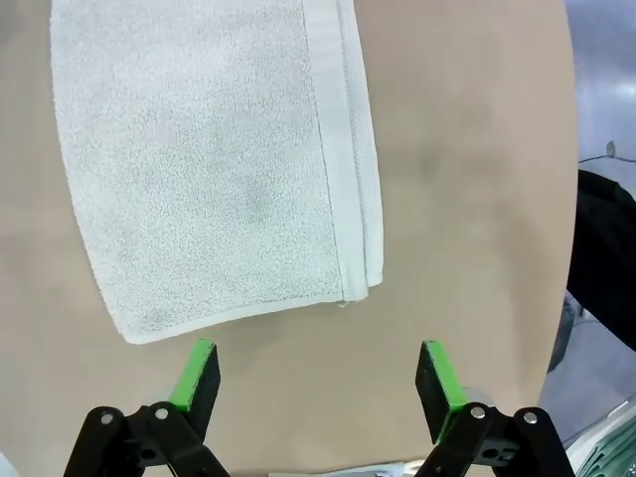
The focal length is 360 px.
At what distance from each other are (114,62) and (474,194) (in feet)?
0.771

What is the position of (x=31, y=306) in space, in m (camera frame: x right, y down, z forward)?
(-0.203, 0.043, 0.192)

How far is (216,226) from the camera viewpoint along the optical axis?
198 millimetres

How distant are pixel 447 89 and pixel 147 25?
0.180 metres

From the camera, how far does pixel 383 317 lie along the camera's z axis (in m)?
0.236

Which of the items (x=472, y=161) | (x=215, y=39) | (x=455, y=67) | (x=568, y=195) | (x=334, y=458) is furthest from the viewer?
(x=334, y=458)

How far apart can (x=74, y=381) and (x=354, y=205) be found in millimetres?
243

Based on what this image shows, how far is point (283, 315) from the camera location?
22.3 centimetres

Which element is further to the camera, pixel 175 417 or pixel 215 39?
pixel 215 39

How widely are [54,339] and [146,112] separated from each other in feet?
0.567

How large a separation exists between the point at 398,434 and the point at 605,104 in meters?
1.730

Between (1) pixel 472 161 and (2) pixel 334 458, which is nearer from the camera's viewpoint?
(1) pixel 472 161

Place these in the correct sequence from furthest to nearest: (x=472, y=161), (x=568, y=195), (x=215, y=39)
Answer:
(x=568, y=195) → (x=472, y=161) → (x=215, y=39)

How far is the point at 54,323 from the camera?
0.653 ft

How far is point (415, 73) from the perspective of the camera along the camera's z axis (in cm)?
19.0

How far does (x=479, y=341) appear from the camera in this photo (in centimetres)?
26.1

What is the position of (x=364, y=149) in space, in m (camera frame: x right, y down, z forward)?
(0.026, -0.055, 0.199)

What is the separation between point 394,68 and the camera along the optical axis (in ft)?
0.614

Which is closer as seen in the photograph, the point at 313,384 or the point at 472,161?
the point at 472,161

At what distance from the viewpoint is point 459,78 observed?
0.637 ft

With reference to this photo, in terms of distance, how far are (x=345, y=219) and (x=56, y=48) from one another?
8.22 inches

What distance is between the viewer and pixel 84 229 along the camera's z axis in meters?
0.185

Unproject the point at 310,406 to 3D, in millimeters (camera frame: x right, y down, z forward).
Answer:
(-7, 121, 251)
